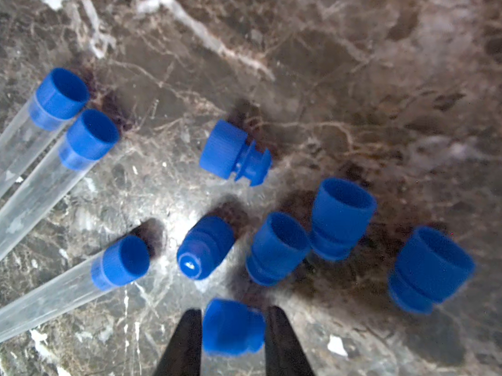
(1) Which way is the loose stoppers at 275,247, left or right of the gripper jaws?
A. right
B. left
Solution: A.
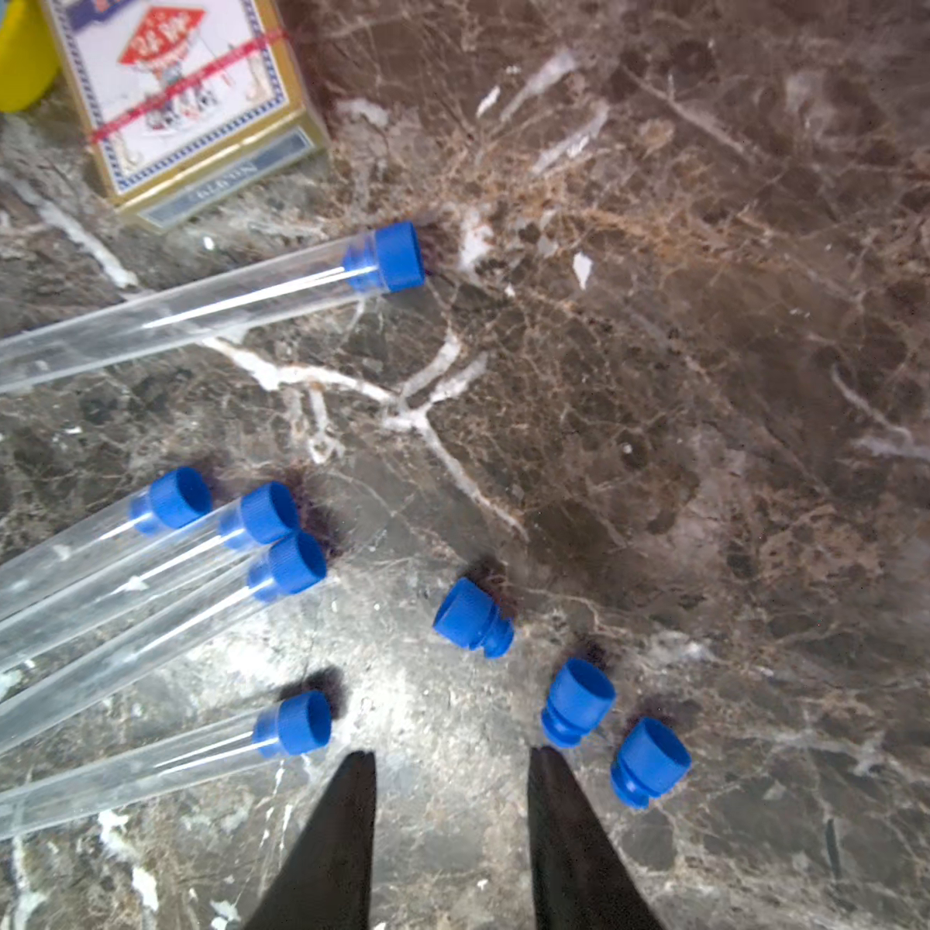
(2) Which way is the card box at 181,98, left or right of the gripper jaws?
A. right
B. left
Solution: B.
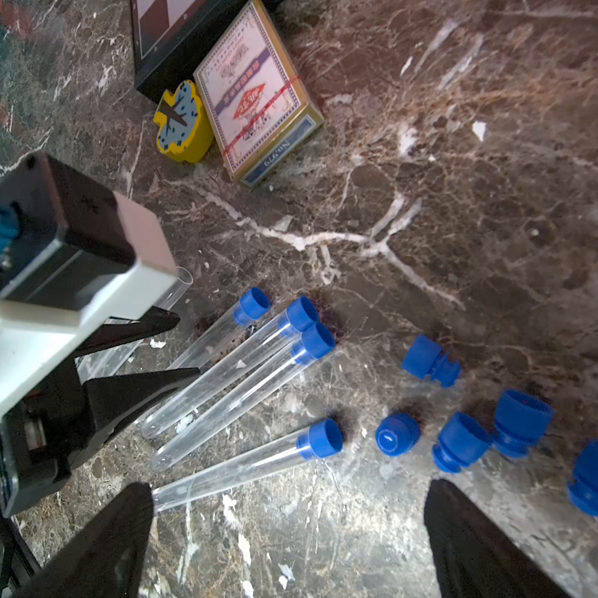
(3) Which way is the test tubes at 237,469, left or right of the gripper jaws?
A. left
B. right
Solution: A.
